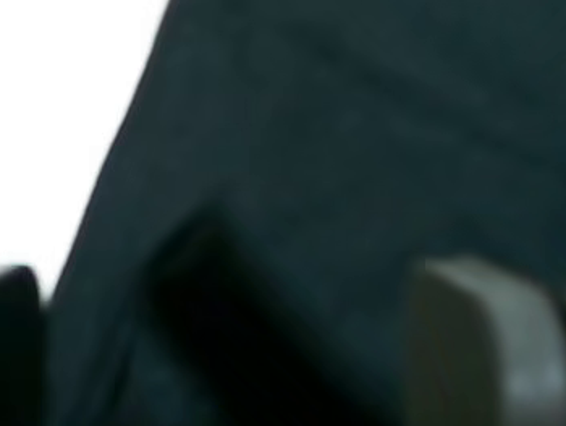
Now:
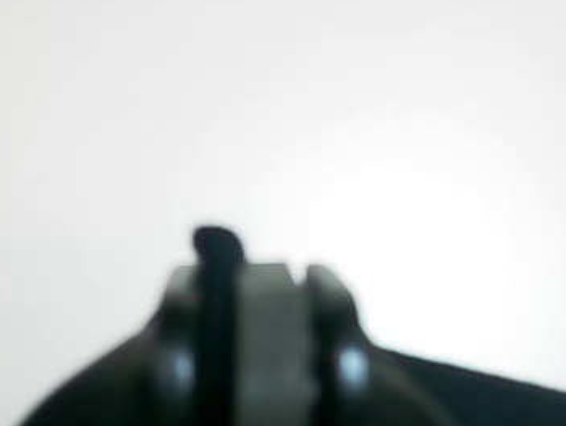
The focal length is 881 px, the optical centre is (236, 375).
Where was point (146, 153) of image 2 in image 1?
out of view
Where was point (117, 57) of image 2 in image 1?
out of view
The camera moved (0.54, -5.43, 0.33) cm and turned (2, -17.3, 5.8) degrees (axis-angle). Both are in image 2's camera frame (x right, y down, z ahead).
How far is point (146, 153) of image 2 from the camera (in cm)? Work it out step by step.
In image 1: out of view, so can't triangulate
Depth ≈ 21.9 cm
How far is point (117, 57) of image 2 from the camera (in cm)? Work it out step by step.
In image 1: out of view, so can't triangulate
Depth ≈ 22.9 cm
